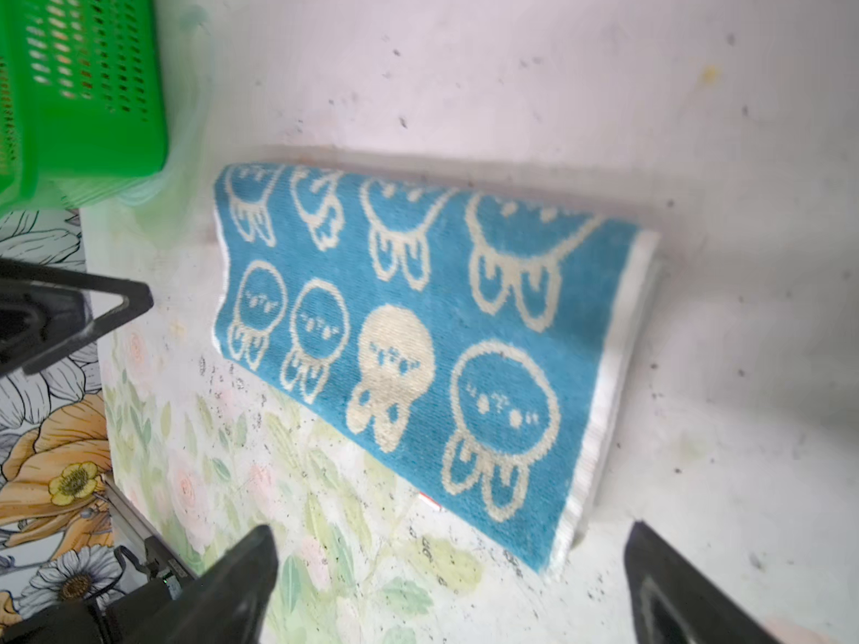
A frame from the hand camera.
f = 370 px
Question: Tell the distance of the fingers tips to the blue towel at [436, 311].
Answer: 96 millimetres.

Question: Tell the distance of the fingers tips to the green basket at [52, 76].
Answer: 391 millimetres.

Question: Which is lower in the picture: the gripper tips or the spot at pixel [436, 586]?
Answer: The spot at pixel [436, 586].

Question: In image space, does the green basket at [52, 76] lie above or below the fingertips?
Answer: Above.

